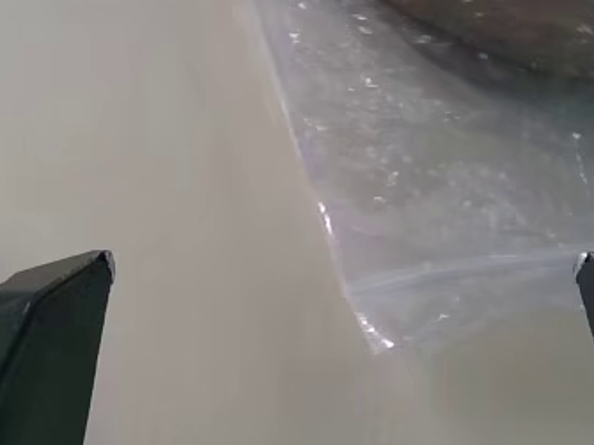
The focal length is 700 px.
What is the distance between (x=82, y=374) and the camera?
0.09m

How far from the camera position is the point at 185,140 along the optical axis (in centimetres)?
16.9

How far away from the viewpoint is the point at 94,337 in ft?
0.30

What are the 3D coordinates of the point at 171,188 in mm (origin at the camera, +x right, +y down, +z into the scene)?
(-29, -8, 160)

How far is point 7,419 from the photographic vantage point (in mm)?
65

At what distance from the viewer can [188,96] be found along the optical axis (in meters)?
0.18

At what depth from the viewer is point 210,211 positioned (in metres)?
0.16

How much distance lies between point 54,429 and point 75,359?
0.034 ft

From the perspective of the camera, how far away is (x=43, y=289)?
3.05 inches

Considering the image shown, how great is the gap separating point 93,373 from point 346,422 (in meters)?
0.06

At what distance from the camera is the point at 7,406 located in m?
0.07

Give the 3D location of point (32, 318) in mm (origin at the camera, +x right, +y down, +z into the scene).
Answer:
(-28, 10, 73)

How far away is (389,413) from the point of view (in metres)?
0.14

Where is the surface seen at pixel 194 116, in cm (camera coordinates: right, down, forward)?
(-2.6, -2.6, 17.4)

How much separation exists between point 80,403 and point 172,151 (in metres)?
0.09

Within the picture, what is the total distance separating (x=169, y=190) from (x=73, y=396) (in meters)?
0.08
